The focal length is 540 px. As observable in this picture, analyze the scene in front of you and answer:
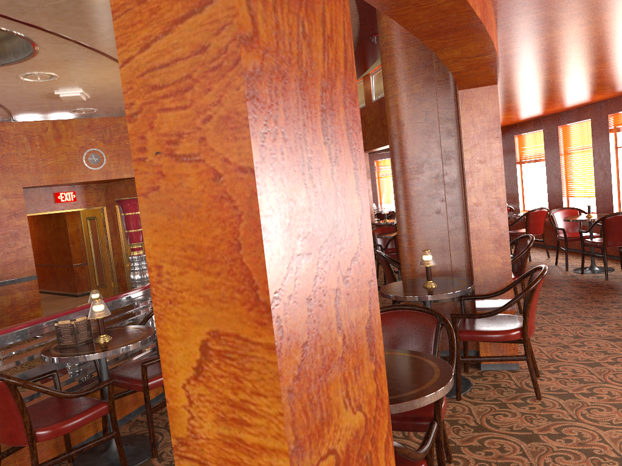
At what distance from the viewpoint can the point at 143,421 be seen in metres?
3.75

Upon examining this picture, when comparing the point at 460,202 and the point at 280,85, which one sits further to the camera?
the point at 460,202

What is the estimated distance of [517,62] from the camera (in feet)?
13.3

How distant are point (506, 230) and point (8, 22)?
4.50 m

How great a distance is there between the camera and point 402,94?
167 inches

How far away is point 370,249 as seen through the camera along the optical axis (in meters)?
1.05

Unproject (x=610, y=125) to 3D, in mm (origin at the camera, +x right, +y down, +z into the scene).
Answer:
(4191, -1615, 7545)

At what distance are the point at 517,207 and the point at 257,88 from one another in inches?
403

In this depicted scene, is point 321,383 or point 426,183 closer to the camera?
point 321,383

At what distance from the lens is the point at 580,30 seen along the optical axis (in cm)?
328

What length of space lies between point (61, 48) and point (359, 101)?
556 centimetres

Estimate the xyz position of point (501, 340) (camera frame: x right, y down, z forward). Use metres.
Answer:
(1.20, 0.63, 3.40)

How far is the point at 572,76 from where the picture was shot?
16.6 feet

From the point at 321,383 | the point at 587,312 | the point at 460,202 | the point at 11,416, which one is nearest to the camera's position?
the point at 321,383

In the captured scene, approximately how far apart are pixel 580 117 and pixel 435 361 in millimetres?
7370

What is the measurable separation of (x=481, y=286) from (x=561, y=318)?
168 cm

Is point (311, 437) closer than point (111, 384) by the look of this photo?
Yes

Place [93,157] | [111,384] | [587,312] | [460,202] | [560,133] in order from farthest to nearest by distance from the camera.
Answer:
[93,157] > [560,133] > [587,312] > [460,202] > [111,384]

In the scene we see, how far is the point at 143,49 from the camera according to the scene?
861mm

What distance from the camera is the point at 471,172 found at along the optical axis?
3861 millimetres

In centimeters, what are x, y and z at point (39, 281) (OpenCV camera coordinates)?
(-695, 106, 1378)

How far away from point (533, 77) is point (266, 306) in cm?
484

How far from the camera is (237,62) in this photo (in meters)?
0.76
